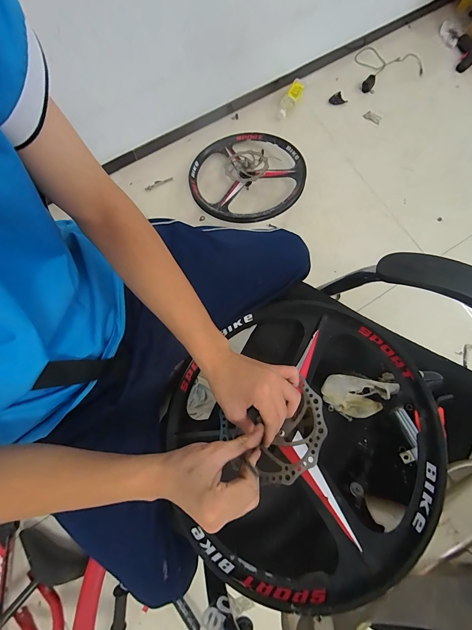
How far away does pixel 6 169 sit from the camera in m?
0.222

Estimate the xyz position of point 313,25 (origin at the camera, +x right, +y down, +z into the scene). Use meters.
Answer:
(0.288, -1.071, 1.065)

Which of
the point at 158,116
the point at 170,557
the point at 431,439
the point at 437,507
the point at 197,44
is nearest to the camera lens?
the point at 437,507

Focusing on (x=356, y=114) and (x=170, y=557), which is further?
(x=356, y=114)

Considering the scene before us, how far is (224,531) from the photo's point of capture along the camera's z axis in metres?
0.481

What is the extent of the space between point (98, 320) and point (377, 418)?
49.0 centimetres

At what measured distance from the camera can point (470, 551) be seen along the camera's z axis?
34.3 centimetres

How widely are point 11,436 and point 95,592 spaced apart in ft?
2.171

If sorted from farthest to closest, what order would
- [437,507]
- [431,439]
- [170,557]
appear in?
1. [170,557]
2. [431,439]
3. [437,507]

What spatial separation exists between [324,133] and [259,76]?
32.8 centimetres

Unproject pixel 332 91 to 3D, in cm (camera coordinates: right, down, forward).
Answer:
(41.6, -96.0, 123.4)

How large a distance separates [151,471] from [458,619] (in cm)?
37.3

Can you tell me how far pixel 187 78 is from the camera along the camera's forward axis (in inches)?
39.08

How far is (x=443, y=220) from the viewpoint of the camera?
3.654 ft

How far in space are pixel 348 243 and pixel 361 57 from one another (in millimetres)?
911

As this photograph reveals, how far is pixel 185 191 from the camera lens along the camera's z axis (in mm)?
1065

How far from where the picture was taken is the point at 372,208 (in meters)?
1.078

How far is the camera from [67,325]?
0.390 metres

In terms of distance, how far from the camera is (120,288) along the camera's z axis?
0.449 m

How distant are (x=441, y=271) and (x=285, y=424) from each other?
10.98 inches

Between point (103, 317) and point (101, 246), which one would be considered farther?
point (103, 317)

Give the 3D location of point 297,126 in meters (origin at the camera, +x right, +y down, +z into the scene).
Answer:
(0.245, -0.748, 1.140)

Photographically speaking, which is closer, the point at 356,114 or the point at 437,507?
the point at 437,507
